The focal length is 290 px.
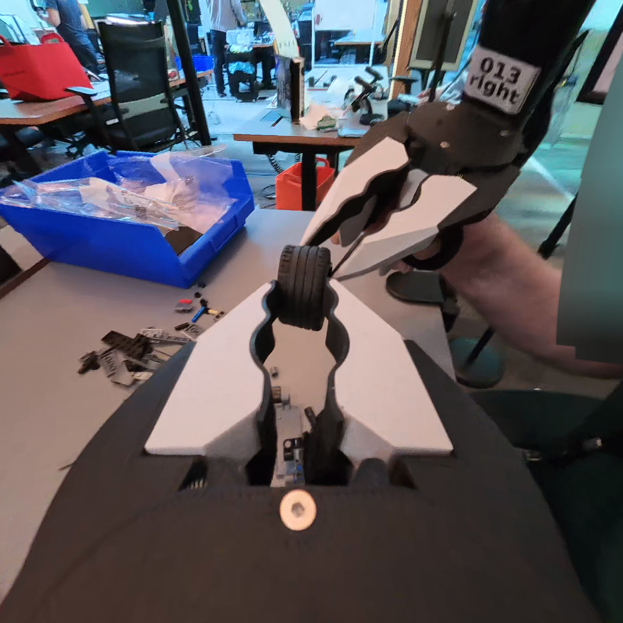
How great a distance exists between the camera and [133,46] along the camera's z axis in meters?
1.58

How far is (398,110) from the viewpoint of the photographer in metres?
2.50

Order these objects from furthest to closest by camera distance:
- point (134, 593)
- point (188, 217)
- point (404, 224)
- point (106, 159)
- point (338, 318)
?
point (106, 159), point (188, 217), point (404, 224), point (338, 318), point (134, 593)

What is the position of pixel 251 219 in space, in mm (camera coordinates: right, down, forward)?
(-113, -171, 524)

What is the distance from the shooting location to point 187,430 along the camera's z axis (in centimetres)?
6.5

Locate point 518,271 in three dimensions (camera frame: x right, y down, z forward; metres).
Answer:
(0.193, -0.037, 0.275)

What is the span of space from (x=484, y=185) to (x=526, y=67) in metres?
0.06

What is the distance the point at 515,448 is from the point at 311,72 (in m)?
3.48

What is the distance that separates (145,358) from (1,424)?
130mm

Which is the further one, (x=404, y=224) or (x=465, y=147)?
(x=465, y=147)

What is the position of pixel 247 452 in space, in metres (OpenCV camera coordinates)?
(-0.016, 0.035, 0.071)

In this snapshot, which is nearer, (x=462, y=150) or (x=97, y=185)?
(x=462, y=150)

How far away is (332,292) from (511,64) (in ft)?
0.56

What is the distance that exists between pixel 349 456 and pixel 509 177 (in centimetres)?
18.6

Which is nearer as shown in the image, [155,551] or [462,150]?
[155,551]

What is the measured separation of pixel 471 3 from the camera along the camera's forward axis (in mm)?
1128

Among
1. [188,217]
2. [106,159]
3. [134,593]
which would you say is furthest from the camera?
[106,159]

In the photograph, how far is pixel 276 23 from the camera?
60.93 inches

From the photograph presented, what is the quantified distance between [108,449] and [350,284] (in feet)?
1.16

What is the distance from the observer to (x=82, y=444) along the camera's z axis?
0.24m

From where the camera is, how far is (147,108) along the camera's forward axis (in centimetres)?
187.7

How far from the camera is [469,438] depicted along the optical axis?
0.216 ft

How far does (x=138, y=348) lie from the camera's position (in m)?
0.30
